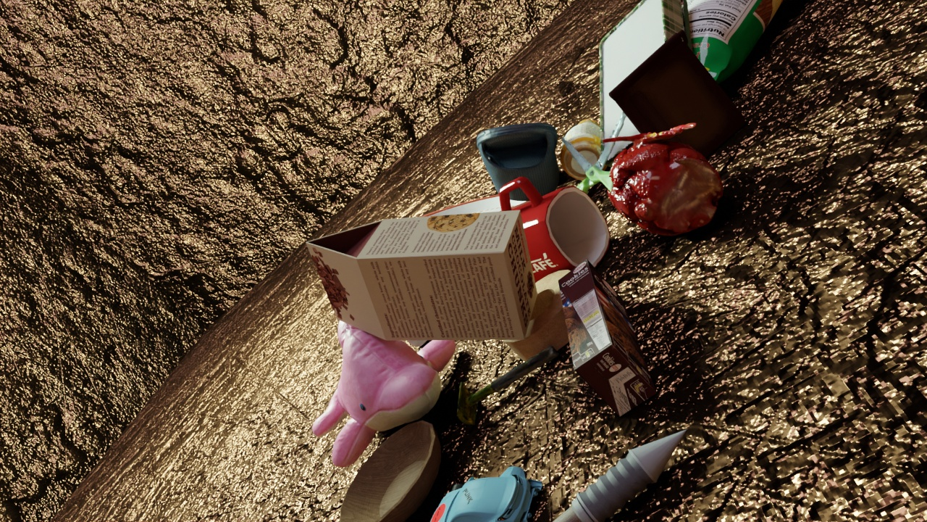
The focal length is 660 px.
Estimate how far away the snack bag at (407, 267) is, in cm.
62.9
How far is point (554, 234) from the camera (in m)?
0.66
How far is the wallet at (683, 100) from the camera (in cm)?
66.5
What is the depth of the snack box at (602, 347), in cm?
51.7
